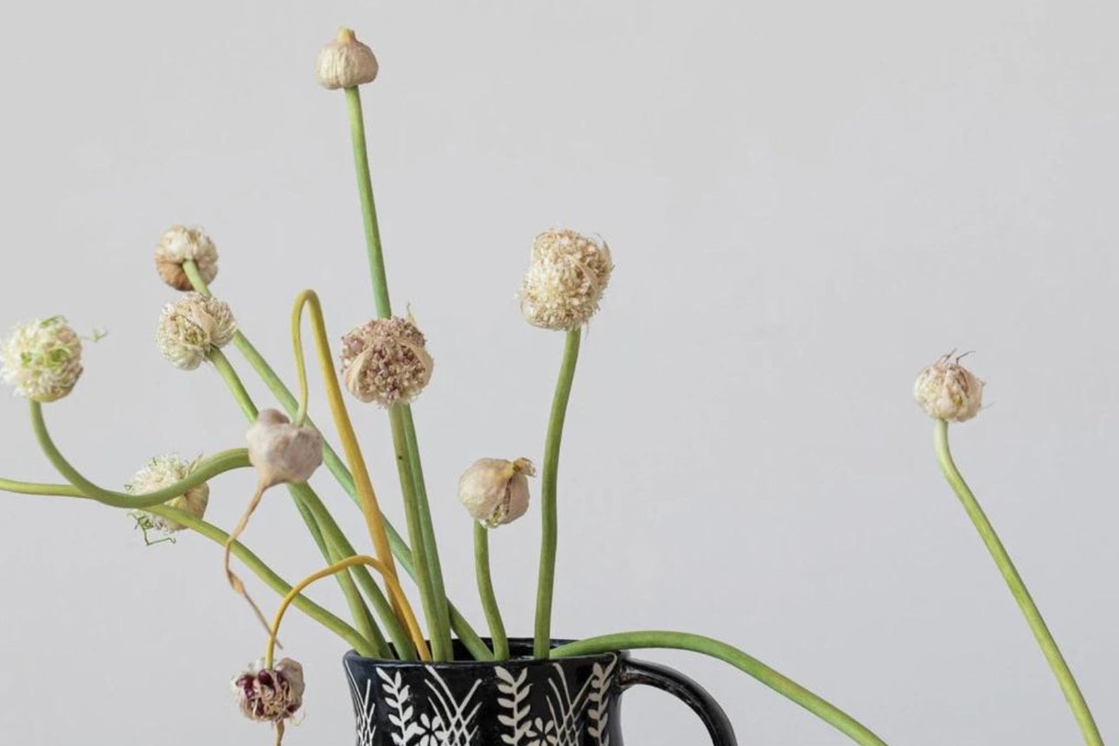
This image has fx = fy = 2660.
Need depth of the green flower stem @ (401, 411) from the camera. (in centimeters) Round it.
115 cm
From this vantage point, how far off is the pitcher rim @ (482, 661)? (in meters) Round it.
1.16 m
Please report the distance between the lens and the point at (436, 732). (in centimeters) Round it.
117 cm
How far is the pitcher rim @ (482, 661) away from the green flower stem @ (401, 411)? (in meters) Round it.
0.12 m
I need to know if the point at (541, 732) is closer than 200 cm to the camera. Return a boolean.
true
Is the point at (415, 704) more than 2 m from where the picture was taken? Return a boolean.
false
